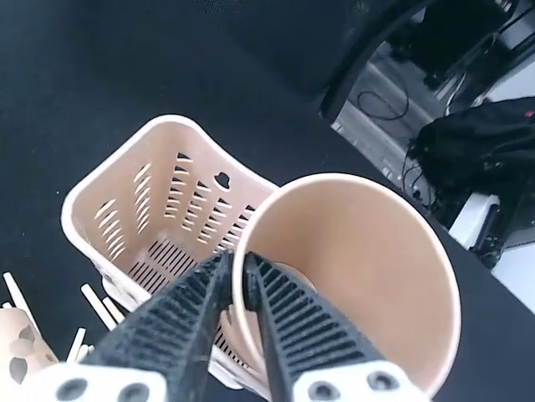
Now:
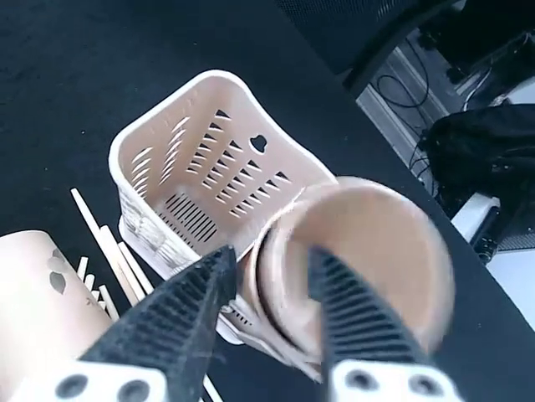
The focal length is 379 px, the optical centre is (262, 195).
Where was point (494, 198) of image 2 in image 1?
[492, 196]
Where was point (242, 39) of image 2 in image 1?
[208, 80]
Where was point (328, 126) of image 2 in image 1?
[304, 150]
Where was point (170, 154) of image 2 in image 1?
[141, 202]
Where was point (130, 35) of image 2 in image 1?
[96, 92]
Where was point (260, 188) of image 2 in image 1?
[234, 224]
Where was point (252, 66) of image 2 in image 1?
[221, 104]
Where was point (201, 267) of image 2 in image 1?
on the gripper
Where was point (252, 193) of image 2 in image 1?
[229, 229]
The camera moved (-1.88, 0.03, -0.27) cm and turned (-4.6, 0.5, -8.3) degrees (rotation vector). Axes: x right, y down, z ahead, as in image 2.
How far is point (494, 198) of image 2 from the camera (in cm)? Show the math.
In image 1: (492, 196)
Lens distortion: small
Without the rotation = (492, 196) rotated by (4.6, -0.5, 8.3) degrees = (487, 199)
Parallax in x = 487 - 494 = -7 px, too small to triangulate
Depth ≈ 96.3 cm
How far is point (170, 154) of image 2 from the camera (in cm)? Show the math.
In image 1: (141, 202)
Lens distortion: small
Without the rotation = (141, 202) rotated by (4.6, -0.5, 8.3) degrees = (139, 154)
Parallax in x = 139 - 170 = -31 px
Pixels from centre = 139 - 262 = -123 px
Depth = (focal length · move right - pixels from centre · move ahead) / parallax = (379 · (-1.88) - (-123) · (-0.27)) / (-31) = (-712.52 - 33.21) / (-31) = -745.73 / (-31) = 24.1 cm
